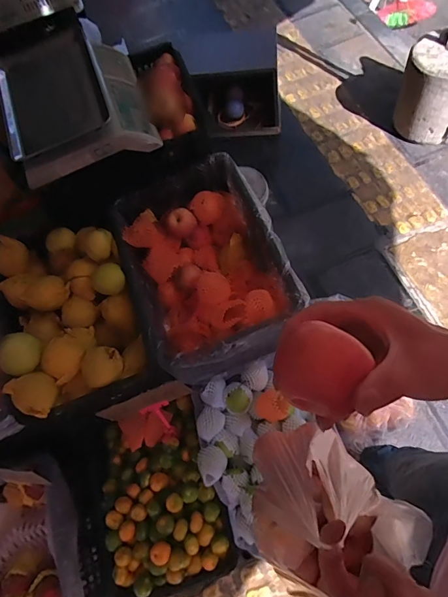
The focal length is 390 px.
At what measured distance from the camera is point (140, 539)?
40.91 inches

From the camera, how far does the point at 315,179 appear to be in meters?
1.804

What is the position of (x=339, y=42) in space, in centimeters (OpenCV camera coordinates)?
(64.5, -142.6, 217.3)

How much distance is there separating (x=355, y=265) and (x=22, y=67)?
129.4 centimetres

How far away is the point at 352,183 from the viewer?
5.788 feet

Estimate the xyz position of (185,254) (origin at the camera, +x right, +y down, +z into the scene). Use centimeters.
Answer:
(-10.6, -12.0, 106.4)

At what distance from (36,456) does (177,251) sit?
76.9 cm

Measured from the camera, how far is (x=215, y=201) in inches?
42.09

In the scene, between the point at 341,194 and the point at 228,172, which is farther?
the point at 341,194

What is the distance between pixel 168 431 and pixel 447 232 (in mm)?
1333

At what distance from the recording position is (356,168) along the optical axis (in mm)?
1797

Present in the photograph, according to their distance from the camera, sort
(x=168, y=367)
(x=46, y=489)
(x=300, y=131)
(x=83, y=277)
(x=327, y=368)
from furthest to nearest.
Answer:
1. (x=300, y=131)
2. (x=46, y=489)
3. (x=83, y=277)
4. (x=168, y=367)
5. (x=327, y=368)

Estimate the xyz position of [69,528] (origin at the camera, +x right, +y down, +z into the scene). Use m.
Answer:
(-0.459, 0.685, 1.162)

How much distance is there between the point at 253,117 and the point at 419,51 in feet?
2.584

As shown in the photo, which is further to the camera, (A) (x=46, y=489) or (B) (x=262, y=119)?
(B) (x=262, y=119)

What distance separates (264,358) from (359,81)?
1753 millimetres

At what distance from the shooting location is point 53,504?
3.839 ft

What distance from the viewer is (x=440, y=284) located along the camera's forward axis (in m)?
1.482

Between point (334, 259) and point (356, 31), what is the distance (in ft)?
5.175

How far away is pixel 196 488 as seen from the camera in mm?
1075

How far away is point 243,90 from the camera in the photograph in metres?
1.947

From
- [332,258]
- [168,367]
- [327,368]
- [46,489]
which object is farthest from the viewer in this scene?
[332,258]

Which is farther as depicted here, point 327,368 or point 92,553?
point 92,553
